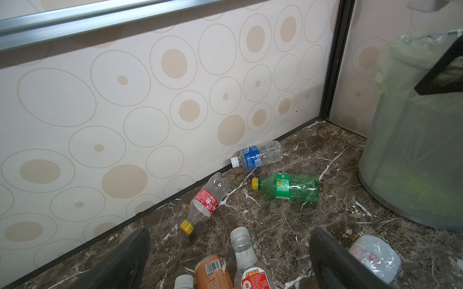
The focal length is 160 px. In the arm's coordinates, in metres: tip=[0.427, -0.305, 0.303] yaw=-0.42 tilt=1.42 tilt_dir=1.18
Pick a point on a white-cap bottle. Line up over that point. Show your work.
White-cap bottle: at (246, 262)
Spot straight below the gripper: below the picture
Error right in the picture ~ -0.007 m
Error up in the picture ~ 0.074 m
Picture right, in the arm's axes = (cos(yaw), sin(yaw)) = (cos(-0.42), sin(-0.42)) = (0.913, -0.408)
Picture up, in the arm's axes = (-sin(yaw), cos(yaw)) = (0.408, 0.913)
Move = error right * picture right + error up * picture up = -0.007 * (0.913, -0.408) + 0.074 * (0.408, 0.913) = (0.024, 0.070) m
New position = tip + move = (0.427, -0.305) + (0.024, 0.070) = (0.451, -0.235) m
Length of the move = sqrt(0.024**2 + 0.070**2) = 0.074 m
Lined up already (within 0.02 m)? 0.074 >= 0.02, so no
